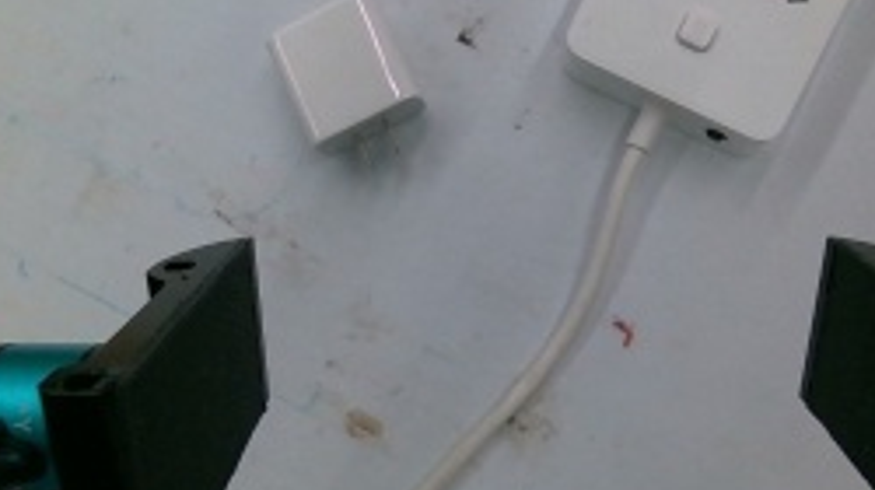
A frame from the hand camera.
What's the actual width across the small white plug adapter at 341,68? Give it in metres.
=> 0.04 metres
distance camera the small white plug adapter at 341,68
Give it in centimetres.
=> 29 centimetres
